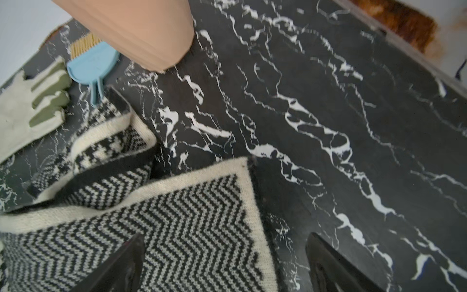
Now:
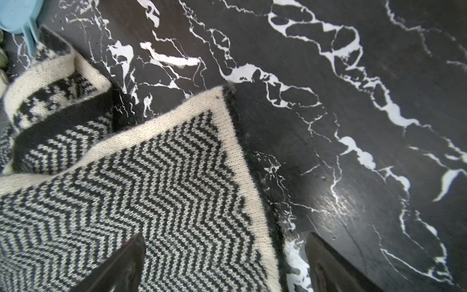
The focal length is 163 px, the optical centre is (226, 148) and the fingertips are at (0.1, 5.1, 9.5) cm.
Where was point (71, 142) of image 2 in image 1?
[120, 184]
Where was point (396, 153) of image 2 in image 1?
[380, 233]
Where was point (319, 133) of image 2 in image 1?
[321, 207]
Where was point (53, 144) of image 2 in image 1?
[105, 184]
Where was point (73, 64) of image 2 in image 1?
[129, 119]
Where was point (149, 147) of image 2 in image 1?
[181, 195]
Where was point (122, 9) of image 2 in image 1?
[175, 86]
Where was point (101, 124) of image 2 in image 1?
[145, 171]
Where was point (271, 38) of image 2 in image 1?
[286, 130]
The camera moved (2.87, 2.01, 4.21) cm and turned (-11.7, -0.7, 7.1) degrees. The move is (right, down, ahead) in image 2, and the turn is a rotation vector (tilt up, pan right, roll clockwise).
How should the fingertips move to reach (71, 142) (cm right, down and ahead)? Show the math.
In image 1: (120, 184)
Lens distortion: small
Without the rotation = (120, 184) rotated by (11.7, 0.7, -7.1) degrees = (129, 162)
Shift in x = 129 − 71 = 58 px
Pixels from centre = 129 − 226 = -97 px
Depth = (focal length × move right − pixels from centre × move ahead) / shift = (163 × 2.87 − (-97) × 4.21) / 58 = (467.81 − (-408.37)) / 58 = 876.18 / 58 = 15.1 cm
Right of the camera = (x − centre x) × depth / focal length = (71 − 226) × 15.1 / 163 = -14.4 cm
Down from the camera = (y − centre y) × depth / focal length = (142 − 148) × 15.1 / 163 = -0.6 cm
From the fingertips = (right, down, depth) − fingertips = (-14.4, -0.6, 15.1) − (0.1, 5.1, 9.5) = (-14.5, -5.7, 5.6) cm
Between the fingers? no
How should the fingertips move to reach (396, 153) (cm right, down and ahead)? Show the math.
In image 1: (380, 233)
Lens distortion: small, but non-square pixels can throw off triangulation
Depth by eye ≈ 11.4 cm
Right of the camera = (x − centre x) × depth / focal length = (396 − 226) × 11.4 / 163 = 11.9 cm
Down from the camera = (y − centre y) × depth / focal length = (153 − 148) × 11.4 / 163 = 0.3 cm
From the fingertips = (right, down, depth) − fingertips = (11.9, 0.3, 11.4) − (0.1, 5.1, 9.5) = (11.8, -4.8, 1.9) cm
Between the fingers? no
